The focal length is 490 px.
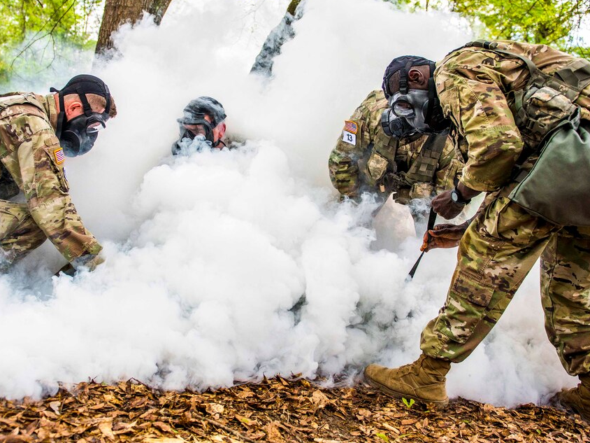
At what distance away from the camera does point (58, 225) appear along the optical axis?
9.86 feet

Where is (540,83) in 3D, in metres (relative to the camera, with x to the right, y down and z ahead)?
(1.27, -0.71, 2.57)

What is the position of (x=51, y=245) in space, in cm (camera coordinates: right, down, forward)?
(-182, 18, 362)

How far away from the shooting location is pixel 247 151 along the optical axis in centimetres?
439

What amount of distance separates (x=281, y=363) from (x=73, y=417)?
126 cm

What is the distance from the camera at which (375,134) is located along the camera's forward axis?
4147 mm

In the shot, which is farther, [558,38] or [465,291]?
[558,38]

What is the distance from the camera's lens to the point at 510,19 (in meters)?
8.39

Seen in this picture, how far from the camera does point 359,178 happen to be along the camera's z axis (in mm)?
4359

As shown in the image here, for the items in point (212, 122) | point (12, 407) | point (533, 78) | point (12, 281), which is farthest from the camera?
point (212, 122)

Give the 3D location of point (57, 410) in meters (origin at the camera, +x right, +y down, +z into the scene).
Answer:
(-1.04, 0.82, 2.14)

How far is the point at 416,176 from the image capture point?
4204mm

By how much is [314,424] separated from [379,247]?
7.32 feet

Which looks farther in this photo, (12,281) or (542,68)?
(12,281)

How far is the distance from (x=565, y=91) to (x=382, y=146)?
5.74 feet

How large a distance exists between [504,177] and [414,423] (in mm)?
1368

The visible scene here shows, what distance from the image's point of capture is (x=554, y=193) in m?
2.33

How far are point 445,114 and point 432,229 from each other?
39.0 inches

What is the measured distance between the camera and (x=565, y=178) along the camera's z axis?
230 cm

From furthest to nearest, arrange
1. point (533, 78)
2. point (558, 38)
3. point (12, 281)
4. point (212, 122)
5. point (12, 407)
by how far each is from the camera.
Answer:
1. point (558, 38)
2. point (212, 122)
3. point (12, 281)
4. point (533, 78)
5. point (12, 407)

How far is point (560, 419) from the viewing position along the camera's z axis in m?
2.93

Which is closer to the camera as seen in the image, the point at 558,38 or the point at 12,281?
the point at 12,281

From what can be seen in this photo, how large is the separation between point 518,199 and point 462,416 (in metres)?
1.28
